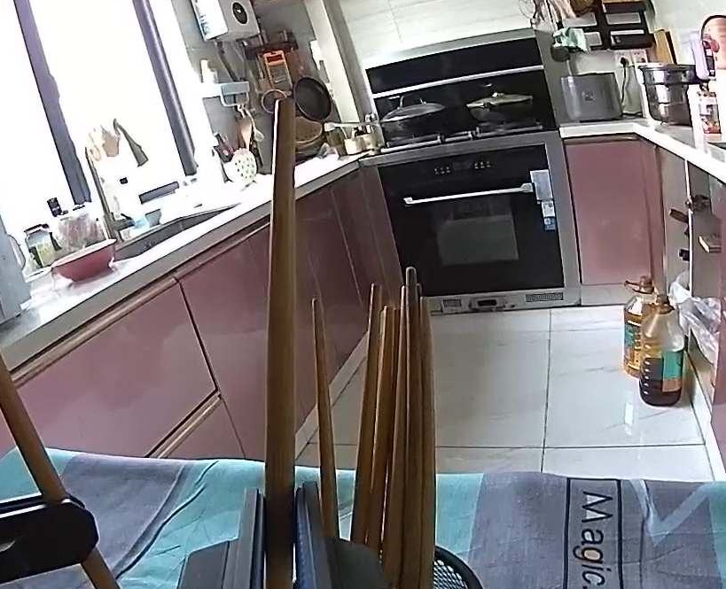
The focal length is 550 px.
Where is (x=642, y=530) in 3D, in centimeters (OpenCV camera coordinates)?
(18.1, 13.7, 28.5)

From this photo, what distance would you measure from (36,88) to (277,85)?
4.383ft

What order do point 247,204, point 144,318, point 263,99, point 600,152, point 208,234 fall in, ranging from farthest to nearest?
point 263,99, point 600,152, point 247,204, point 208,234, point 144,318

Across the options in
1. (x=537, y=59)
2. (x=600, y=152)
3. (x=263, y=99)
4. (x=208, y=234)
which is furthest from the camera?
(x=263, y=99)

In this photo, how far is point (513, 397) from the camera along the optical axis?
69.68 inches

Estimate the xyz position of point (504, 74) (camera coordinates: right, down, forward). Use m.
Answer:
(0.682, -1.027, 2.339)

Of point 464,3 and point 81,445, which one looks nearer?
point 81,445

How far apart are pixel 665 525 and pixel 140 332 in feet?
3.321

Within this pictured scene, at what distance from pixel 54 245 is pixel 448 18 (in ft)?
6.934

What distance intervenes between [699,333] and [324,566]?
1.585 metres

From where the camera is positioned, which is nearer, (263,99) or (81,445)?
(81,445)

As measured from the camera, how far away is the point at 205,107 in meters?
2.271

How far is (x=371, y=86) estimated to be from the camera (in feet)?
8.666

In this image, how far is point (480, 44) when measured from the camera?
2384mm

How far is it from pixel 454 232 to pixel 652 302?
3.238 feet

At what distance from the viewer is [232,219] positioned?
143.0 cm

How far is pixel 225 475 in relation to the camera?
423 mm

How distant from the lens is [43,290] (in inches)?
45.26

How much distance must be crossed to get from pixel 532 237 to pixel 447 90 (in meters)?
0.781

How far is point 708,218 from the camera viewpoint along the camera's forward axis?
136.2 cm

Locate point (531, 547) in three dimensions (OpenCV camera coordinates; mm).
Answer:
(108, 148, 295)

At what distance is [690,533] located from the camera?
0.272m

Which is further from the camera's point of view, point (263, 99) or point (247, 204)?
point (263, 99)
